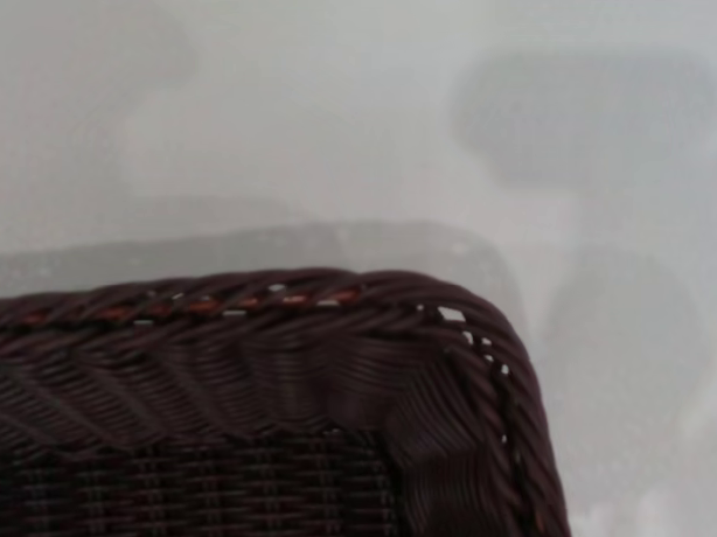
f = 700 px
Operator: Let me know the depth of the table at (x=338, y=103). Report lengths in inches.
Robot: 11.5
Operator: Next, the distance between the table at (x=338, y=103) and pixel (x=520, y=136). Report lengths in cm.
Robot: 7.6
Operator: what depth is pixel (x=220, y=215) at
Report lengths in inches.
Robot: 11.3
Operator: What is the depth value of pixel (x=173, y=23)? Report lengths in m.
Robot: 0.297
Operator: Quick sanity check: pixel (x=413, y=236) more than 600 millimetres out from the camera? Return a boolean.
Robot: False
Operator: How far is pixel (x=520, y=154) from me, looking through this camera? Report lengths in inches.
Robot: 11.4
